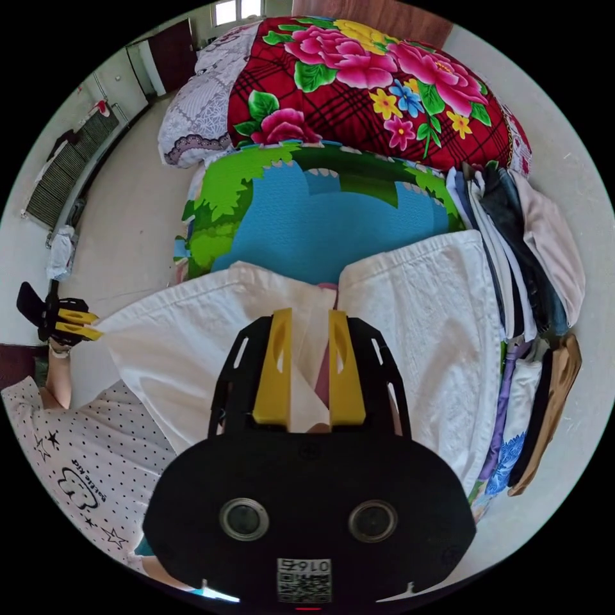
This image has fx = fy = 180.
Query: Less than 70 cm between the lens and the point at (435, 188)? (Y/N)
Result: Y
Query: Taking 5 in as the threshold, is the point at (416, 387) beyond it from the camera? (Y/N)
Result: Y
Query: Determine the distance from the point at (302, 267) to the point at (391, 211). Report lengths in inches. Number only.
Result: 9.1
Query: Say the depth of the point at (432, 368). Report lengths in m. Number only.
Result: 0.280
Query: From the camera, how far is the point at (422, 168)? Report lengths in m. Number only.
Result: 0.352
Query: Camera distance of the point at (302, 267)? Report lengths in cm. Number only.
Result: 30.0
